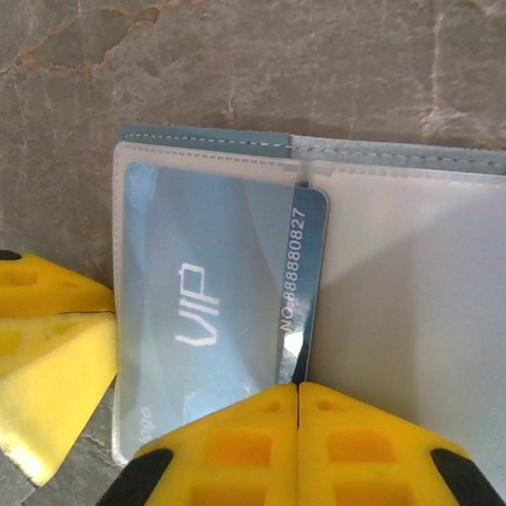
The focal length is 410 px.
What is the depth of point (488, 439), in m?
0.076
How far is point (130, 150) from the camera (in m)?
0.102
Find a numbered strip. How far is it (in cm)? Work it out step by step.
Pixel: (307, 265)
Edges: (290, 381), (312, 189)
Span in pixels = √((312 − 290)² + (381 − 189)²) = 193 px
True span ≈ 4.2 cm
Distance from the camera = focal length × true span ÷ span in pixels = 410 × 4.2 ÷ 193 = 8.9 cm
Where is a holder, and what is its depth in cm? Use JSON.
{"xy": [202, 136], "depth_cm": 9.9}
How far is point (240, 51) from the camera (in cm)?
10.0
